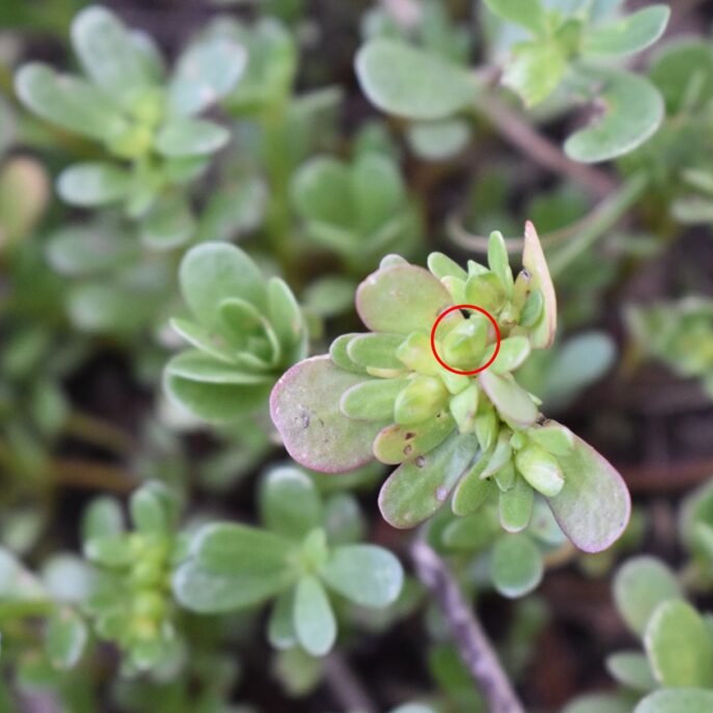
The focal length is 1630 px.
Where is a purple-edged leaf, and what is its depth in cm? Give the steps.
Pixel: (590, 499)
Endpoints: (578, 436), (599, 550)
Size in pixels = √((599 - 578)² + (550 - 436)²) = 116 px
True size ≈ 1.5 cm
Distance = focal length · true size / size in pixels = 1630 · 1.5 / 116 = 21.1 cm
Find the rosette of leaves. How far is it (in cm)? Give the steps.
Pixel: (447, 403)
Endpoints: (341, 336), (626, 513)
Size in pixels = √((626 - 341)² + (513 - 336)²) = 335 px
True size ≈ 4.3 cm
Distance = focal length · true size / size in pixels = 1630 · 4.3 / 335 = 20.9 cm
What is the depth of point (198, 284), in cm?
24.2
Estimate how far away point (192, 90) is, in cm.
27.0
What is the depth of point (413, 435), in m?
0.21
